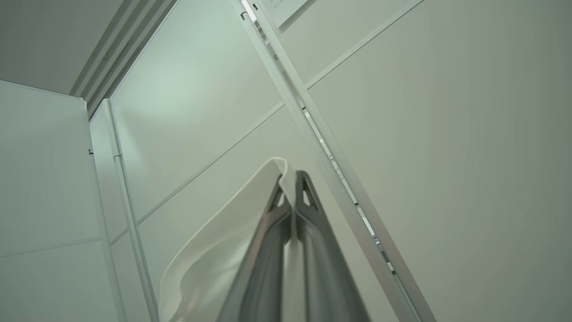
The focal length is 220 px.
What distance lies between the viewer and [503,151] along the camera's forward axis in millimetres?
392

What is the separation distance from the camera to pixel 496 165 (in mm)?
396

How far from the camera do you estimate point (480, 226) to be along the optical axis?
0.404 m

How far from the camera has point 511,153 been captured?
1.268 ft

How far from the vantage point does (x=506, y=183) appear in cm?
38.9

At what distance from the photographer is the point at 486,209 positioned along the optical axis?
40.1 centimetres
